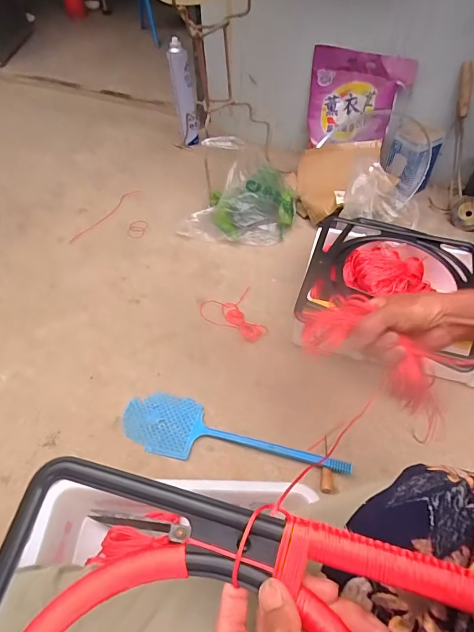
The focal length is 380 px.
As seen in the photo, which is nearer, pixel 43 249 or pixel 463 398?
pixel 463 398

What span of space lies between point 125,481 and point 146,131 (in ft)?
5.180

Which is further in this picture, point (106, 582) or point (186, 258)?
point (186, 258)

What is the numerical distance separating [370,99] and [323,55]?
0.193 m

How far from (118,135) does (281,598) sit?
170.4cm

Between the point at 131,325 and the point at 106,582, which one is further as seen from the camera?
the point at 131,325

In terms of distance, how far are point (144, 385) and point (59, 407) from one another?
172mm

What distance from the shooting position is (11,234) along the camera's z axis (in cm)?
116.7

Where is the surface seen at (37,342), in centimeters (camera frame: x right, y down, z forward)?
(-46.3, 6.2, 88.8)

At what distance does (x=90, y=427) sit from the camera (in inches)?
29.28

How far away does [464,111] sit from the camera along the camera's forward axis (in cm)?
103.9

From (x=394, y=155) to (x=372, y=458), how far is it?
89.7cm

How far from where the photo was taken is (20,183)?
129.3 centimetres

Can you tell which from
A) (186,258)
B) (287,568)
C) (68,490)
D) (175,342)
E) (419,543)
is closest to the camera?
(287,568)

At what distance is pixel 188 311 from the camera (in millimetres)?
939

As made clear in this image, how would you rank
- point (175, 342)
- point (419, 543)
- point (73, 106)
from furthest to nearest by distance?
point (73, 106), point (175, 342), point (419, 543)

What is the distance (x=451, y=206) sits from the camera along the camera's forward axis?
3.803 feet

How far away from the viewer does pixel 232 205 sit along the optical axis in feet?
3.479

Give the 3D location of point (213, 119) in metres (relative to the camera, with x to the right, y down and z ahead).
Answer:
(-0.091, -0.762, 1.485)

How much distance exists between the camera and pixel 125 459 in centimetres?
70.6

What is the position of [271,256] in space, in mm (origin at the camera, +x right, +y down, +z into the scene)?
(99, -170, 1089)

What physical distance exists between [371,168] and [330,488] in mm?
814

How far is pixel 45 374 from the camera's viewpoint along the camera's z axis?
0.825 metres
